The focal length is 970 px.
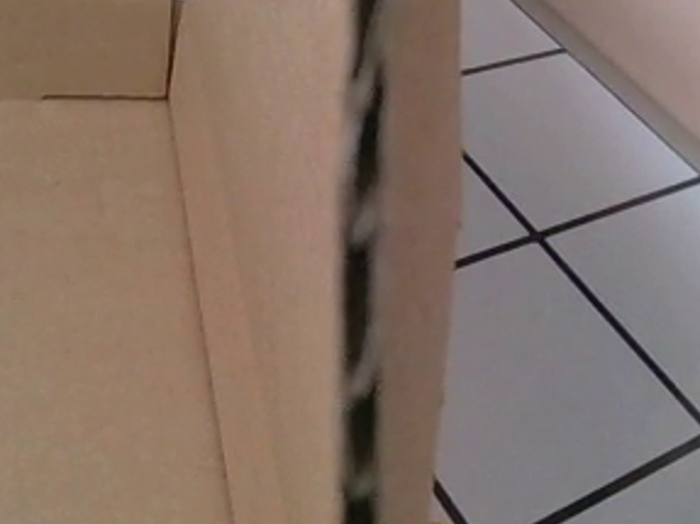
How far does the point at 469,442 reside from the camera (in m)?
0.31

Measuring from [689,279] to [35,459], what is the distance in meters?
0.25

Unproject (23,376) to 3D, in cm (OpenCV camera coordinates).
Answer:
(-10.1, 3.5, 29.9)

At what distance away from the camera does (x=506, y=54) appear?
46.3 cm

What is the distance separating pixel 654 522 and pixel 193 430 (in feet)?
0.48

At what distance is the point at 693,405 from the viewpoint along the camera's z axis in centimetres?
33.5

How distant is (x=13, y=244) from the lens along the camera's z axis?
12.96 inches

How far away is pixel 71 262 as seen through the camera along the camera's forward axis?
329 millimetres

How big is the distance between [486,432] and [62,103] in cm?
20.5

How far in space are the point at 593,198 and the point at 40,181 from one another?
0.22m

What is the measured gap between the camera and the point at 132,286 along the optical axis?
1.071 feet

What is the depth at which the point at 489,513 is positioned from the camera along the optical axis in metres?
0.29

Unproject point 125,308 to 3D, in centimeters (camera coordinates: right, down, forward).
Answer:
(-7.4, 1.5, 32.0)

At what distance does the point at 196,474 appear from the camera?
0.29 m

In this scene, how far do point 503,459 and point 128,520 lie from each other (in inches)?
4.58

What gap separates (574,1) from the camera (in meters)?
0.51

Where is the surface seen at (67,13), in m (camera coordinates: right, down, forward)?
(-0.103, -0.091, 0.349)
